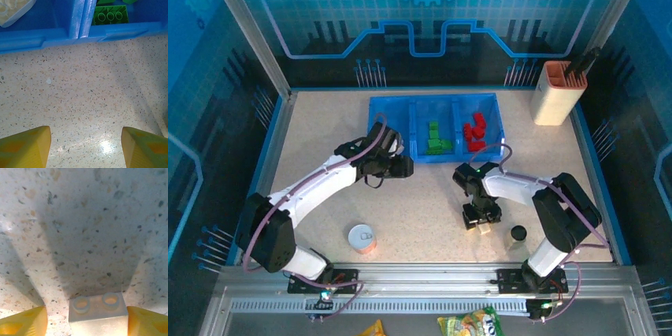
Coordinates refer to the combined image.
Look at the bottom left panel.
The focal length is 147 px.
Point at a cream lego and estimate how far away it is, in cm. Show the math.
Position in the image: (98, 312)
Edge pixels: (68, 320), (128, 320)
Size in pixels = 128 - 68 = 60 px
Real size ≈ 3.1 cm
Depth = focal length × real size / size in pixels = 147 × 3.1 / 60 = 7.6 cm
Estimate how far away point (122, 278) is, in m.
0.081
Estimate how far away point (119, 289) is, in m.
0.086
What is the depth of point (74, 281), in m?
0.080
